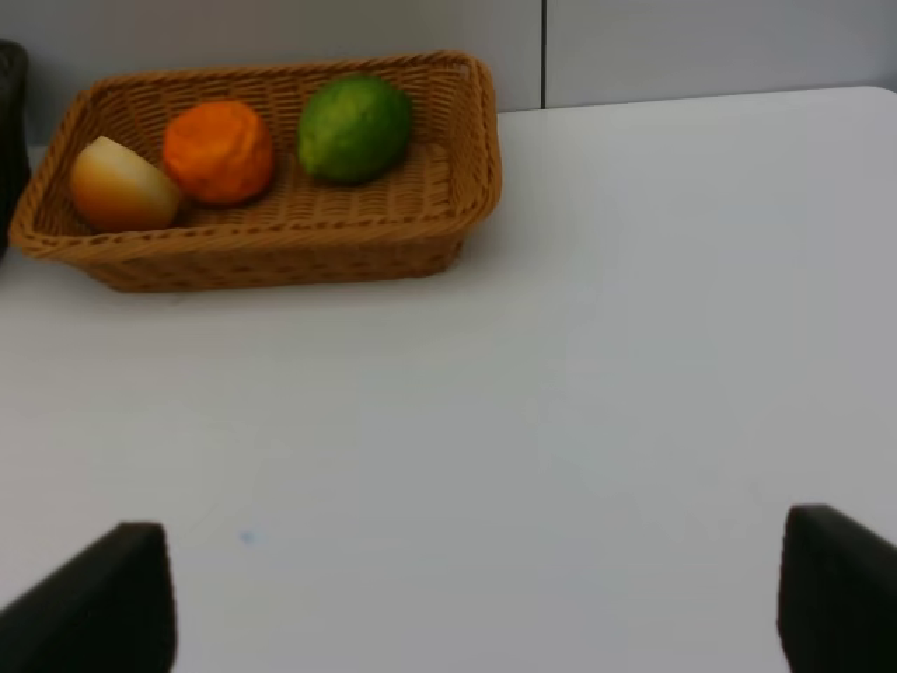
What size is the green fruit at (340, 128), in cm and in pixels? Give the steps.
Physical size ≈ 8.0 cm
Edge pixels: (299, 128), (411, 128)
Apparent size = 411 − 299 = 112 px
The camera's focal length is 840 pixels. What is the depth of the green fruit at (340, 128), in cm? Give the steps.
Distance from the camera = focal length × physical size ÷ apparent size = 840 × 8.0 ÷ 112 = 60.0 cm
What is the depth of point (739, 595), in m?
0.39
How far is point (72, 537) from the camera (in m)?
0.43
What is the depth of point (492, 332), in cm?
51.3
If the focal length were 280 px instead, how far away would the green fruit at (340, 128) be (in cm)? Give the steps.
Distance from the camera = focal length × physical size ÷ apparent size = 280 × 8.0 ÷ 112 = 20.0 cm
